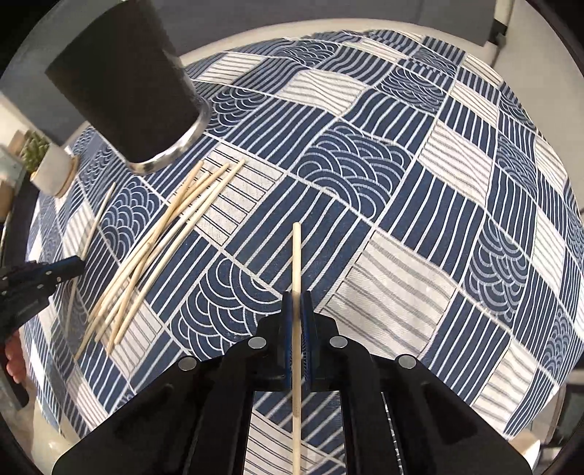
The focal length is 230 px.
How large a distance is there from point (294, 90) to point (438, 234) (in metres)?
0.190

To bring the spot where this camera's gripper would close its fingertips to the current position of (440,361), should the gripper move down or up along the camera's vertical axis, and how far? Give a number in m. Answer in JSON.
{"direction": "down", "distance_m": 0.041}

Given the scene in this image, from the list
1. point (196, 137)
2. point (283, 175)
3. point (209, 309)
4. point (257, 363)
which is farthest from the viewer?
point (196, 137)

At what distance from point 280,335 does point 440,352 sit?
0.111 m

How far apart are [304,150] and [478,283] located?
0.551 ft

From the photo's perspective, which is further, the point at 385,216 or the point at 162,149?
the point at 162,149

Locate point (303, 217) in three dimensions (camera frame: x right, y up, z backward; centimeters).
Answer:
(0.8, 1.7, -15.0)

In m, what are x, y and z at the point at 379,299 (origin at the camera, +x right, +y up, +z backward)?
(0.054, -0.034, -0.128)

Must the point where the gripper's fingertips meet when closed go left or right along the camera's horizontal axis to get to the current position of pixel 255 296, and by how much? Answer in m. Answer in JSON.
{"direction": "left", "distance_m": 0.024}

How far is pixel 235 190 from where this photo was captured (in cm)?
16.3

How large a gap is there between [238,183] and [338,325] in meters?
0.123

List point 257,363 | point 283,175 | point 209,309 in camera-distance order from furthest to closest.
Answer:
point 283,175
point 209,309
point 257,363

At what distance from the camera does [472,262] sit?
124 mm

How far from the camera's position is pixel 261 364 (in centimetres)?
7.2

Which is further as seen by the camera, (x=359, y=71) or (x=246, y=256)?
(x=359, y=71)

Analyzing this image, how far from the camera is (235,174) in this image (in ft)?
0.550

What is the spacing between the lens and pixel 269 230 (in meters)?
0.150

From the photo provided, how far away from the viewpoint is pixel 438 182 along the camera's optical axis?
14.5 cm

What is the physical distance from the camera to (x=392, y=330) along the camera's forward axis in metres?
0.121

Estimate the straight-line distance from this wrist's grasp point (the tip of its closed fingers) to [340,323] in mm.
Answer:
31

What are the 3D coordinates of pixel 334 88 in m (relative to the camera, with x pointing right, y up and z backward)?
(0.044, 0.158, -0.187)

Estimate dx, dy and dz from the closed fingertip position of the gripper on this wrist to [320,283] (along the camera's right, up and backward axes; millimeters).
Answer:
(17, 12, -6)

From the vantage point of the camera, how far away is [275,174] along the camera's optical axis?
0.163 m

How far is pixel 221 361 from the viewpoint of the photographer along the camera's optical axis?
0.072m

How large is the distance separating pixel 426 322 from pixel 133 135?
0.881ft

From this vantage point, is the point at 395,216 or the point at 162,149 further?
the point at 162,149

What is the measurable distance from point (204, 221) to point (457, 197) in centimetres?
19.8
